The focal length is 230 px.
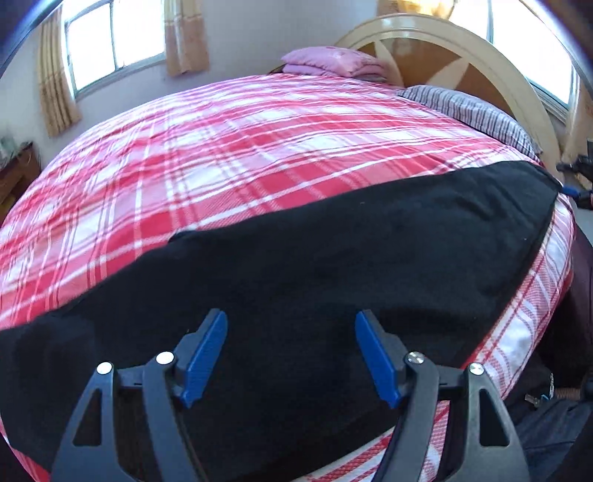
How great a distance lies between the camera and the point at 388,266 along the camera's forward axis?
14.6 cm

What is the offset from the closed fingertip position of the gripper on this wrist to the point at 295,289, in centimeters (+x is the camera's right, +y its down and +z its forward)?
(0.4, -1.3, 0.6)

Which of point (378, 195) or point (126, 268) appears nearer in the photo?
point (126, 268)

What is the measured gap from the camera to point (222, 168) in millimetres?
250

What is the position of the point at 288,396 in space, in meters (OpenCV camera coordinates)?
(0.000, 0.073, 0.099)

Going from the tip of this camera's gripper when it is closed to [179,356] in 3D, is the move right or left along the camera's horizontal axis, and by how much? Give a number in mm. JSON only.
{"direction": "left", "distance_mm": 41}

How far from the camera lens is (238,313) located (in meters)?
0.126

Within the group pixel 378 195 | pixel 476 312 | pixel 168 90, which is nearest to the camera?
pixel 476 312

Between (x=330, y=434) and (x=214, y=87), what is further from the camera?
(x=214, y=87)

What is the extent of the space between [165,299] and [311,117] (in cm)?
39.6

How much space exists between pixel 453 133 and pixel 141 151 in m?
0.698

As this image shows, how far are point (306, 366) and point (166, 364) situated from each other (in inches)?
2.83

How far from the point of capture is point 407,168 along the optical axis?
24.2cm

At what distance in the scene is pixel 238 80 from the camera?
0.963 m

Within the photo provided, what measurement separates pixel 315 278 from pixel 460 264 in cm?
12.2

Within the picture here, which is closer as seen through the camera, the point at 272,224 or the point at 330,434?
the point at 330,434

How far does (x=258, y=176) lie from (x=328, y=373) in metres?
0.202

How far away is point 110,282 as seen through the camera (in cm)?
12.5

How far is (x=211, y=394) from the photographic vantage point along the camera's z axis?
0.317 feet

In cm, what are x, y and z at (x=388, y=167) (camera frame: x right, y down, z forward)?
(11.9, -10.3, 24.0)

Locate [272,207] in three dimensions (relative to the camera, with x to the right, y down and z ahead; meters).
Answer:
(-0.015, -0.041, 0.200)

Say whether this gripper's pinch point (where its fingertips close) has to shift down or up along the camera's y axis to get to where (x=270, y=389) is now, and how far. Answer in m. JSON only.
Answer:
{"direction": "down", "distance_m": 0.035}

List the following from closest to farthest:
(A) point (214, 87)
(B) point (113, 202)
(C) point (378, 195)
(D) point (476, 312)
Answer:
(D) point (476, 312)
(C) point (378, 195)
(B) point (113, 202)
(A) point (214, 87)

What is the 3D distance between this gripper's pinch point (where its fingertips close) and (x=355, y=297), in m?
0.041

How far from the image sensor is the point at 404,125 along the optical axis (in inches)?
15.57

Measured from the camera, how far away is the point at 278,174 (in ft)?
0.770
